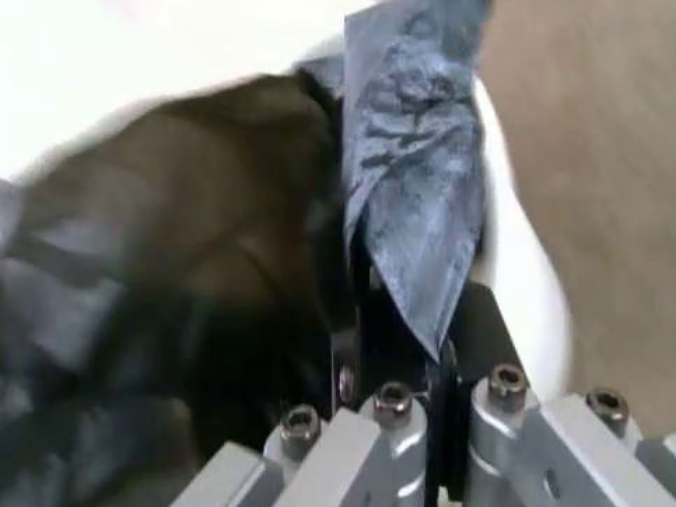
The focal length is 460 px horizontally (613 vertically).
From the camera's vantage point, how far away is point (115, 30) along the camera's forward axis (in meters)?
0.603

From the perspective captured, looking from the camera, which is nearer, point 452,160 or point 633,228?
point 452,160

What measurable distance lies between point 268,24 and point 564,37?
1.237 ft

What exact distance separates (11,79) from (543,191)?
67.6 centimetres

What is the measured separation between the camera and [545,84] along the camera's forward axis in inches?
18.69

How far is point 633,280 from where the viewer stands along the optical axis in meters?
0.384

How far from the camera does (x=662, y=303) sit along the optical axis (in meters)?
0.367

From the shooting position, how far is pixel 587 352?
0.395 m

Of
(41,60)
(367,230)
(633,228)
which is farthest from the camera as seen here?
(41,60)

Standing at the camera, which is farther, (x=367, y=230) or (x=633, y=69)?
(x=633, y=69)

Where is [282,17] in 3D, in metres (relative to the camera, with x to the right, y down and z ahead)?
(-0.075, -0.239, 0.627)

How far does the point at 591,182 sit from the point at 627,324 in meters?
0.107

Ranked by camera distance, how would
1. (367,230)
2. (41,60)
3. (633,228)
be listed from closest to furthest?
1. (367,230)
2. (633,228)
3. (41,60)

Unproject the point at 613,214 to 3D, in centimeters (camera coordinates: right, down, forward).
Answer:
(25.4, -2.7, 40.6)

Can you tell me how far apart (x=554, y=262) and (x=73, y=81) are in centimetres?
64.2

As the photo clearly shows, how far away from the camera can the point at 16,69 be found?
2.039 ft

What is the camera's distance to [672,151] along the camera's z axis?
1.264 ft

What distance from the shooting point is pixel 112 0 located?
573 millimetres

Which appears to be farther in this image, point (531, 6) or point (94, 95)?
point (94, 95)

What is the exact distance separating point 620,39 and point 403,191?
44.1 centimetres

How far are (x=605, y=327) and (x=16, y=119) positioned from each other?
781mm

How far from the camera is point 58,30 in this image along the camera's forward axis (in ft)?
1.937

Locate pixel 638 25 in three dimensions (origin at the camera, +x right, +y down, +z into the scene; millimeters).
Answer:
(290, -164, 424)
